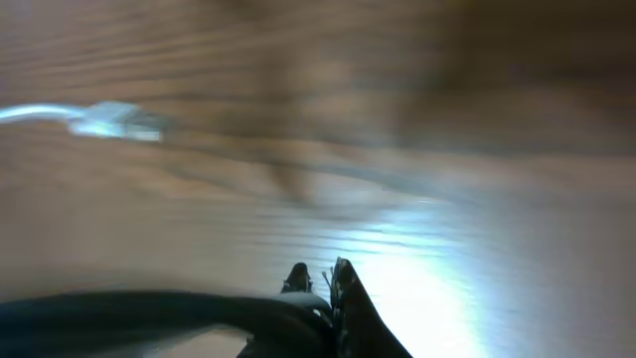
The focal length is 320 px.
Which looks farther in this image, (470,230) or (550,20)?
(470,230)

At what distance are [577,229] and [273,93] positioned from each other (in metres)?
0.14

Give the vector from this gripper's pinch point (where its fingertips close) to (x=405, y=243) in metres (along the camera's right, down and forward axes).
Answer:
(0.042, -0.004, 0.054)

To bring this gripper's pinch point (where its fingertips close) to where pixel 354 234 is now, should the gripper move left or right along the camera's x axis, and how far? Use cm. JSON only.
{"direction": "right", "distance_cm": 1.9}

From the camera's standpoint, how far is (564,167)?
119mm

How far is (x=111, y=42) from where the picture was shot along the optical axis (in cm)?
19.0

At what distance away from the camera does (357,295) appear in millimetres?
75

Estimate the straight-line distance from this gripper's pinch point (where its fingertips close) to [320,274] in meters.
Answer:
0.08

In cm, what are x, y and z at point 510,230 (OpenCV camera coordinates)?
(8.0, 2.2, 13.1)

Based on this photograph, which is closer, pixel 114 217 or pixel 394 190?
pixel 394 190

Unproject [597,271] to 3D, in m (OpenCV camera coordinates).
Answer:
(0.108, 0.036, 0.122)

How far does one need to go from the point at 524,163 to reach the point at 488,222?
0.03 m

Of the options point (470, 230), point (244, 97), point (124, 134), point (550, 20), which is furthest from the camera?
point (124, 134)

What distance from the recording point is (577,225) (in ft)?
0.40

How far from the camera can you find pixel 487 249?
0.446 feet

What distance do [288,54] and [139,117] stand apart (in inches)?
4.22

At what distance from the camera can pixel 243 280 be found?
0.636 feet

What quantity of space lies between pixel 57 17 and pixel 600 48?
0.28 metres

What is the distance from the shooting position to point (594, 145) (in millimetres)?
114

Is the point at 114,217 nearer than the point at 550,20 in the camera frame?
No

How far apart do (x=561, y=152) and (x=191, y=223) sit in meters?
0.19

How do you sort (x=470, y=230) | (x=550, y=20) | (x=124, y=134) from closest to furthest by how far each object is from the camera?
(x=550, y=20) < (x=470, y=230) < (x=124, y=134)

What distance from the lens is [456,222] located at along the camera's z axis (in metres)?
0.14

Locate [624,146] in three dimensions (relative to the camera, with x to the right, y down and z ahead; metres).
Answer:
(0.107, -0.011, 0.111)

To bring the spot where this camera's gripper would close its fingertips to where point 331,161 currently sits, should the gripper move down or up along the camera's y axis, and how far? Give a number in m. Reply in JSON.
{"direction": "up", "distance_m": 0.042}

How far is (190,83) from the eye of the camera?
6.89 inches
